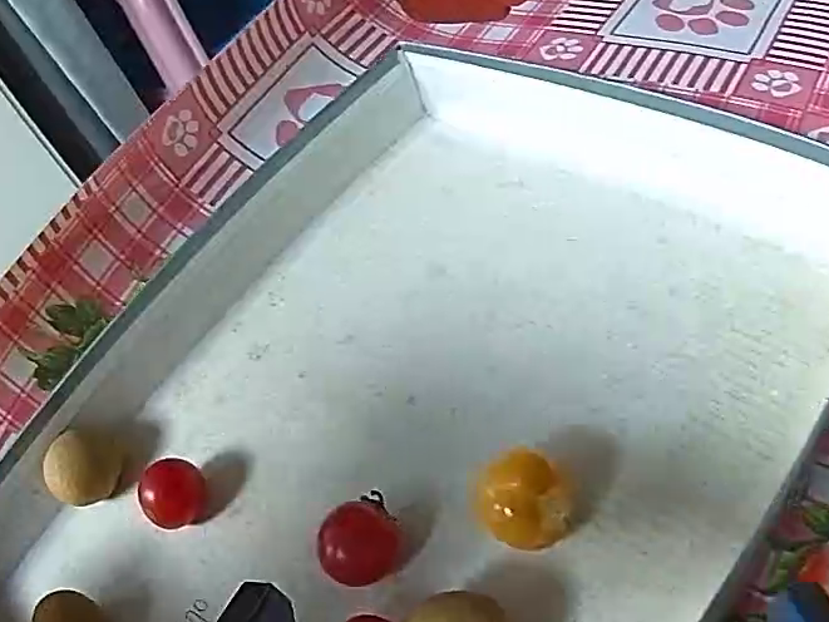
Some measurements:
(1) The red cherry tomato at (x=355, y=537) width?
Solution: 2.2 centimetres.
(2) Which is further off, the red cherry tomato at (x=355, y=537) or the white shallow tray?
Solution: The white shallow tray.
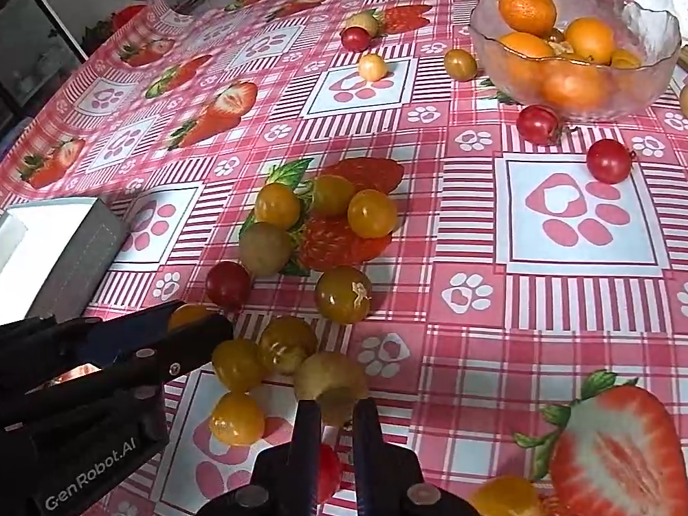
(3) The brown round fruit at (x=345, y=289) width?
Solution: 2.1 centimetres.
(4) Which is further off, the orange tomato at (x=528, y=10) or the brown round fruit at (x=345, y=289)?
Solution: The orange tomato.
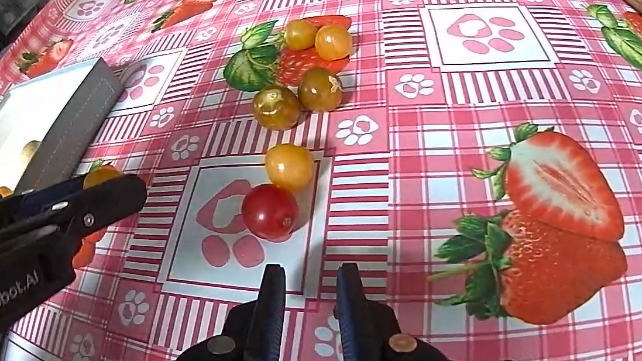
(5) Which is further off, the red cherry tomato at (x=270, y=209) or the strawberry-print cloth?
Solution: The strawberry-print cloth.
